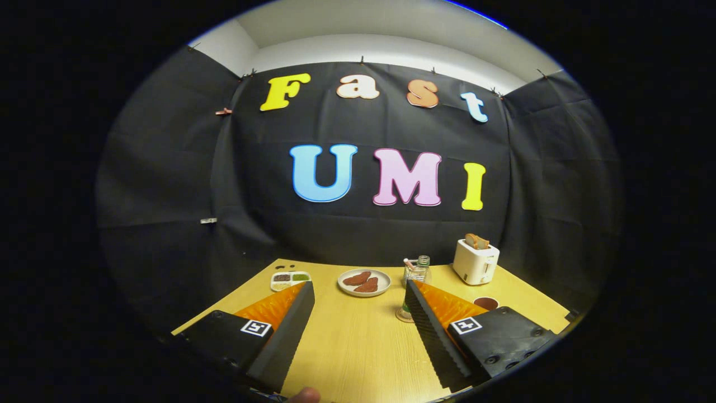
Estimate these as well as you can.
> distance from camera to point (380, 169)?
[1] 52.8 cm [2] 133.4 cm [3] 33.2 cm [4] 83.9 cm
4
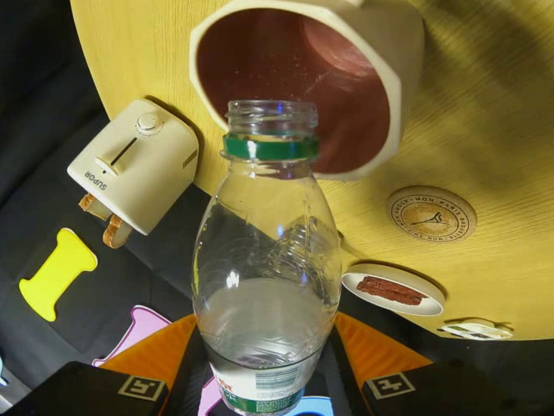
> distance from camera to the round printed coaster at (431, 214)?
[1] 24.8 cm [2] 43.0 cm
1
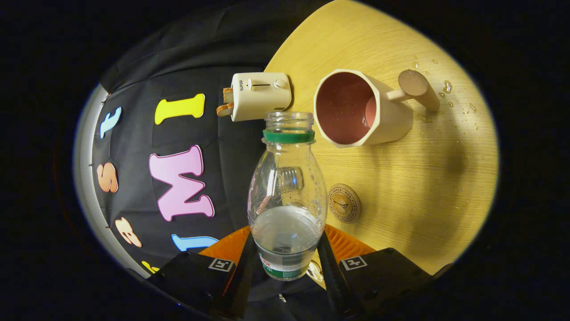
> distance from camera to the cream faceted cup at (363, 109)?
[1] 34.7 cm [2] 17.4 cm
2
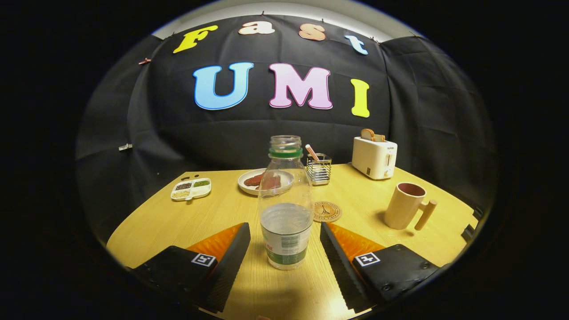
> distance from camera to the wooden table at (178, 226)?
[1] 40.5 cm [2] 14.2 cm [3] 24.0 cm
3
